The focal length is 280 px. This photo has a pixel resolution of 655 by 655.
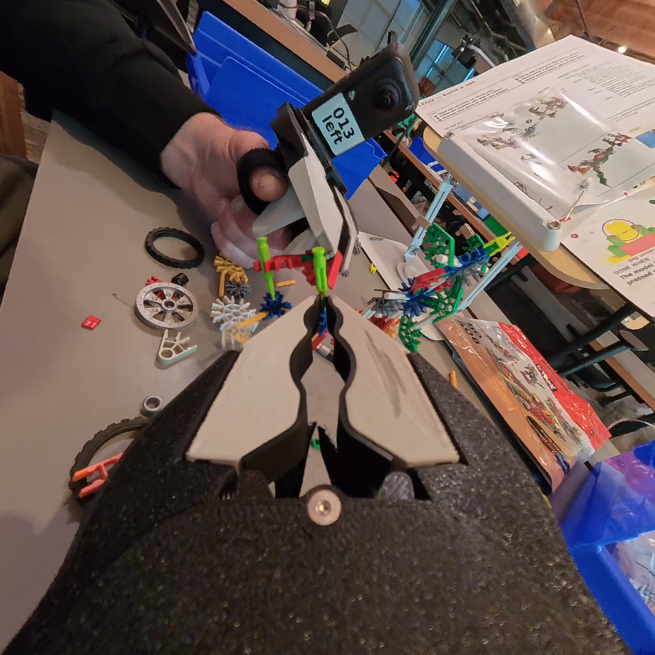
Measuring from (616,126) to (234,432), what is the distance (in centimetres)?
53.6

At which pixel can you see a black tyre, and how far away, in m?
[173, 248], 0.242 m

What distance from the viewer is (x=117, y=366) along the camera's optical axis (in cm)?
16.3

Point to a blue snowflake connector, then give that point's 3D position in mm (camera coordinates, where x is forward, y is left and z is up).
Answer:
(276,305), at (166, 30, 13)

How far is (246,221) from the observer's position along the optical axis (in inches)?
8.54

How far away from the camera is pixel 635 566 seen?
225mm

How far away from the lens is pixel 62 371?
0.148 meters

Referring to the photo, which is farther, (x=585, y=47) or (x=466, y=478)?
(x=585, y=47)

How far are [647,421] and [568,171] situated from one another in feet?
6.014

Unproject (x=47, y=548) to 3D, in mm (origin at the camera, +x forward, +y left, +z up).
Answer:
(110, 111, -87)

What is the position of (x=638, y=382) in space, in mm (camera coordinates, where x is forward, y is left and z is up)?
(1211, -1344, -240)

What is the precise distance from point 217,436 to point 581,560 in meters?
0.304

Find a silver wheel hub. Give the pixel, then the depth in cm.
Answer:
[166, 306], 20.0 cm

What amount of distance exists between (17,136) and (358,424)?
3.052 feet

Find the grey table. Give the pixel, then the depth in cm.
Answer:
(83,211), 21.6 cm

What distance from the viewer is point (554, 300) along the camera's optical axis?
124.1 centimetres

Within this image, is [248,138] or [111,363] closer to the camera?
[111,363]

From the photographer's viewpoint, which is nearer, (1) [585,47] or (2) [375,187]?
(1) [585,47]

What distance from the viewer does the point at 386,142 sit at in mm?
2384

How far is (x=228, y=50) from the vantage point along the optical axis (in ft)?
1.519

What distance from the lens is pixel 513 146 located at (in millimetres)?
357
